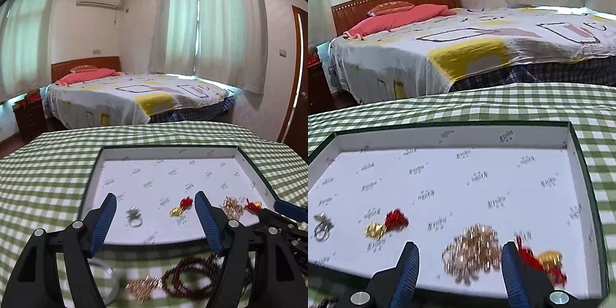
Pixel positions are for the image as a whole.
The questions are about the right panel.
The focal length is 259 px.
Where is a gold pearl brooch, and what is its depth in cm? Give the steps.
Pixel: (472, 251)
Opposite edges: (444, 268), (498, 239)
Size in pixels = sqrt((498 - 444)^2 + (268 - 239)^2) = 61 px
Actual size ≈ 4.9 cm
Distance from the camera = focal length * actual size / size in pixels = 259 * 4.9 / 61 = 20.8 cm
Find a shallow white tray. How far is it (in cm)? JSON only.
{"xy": [453, 136], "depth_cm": 31.4}
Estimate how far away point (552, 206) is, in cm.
22.6
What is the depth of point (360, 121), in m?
0.45
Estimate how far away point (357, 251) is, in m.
0.22
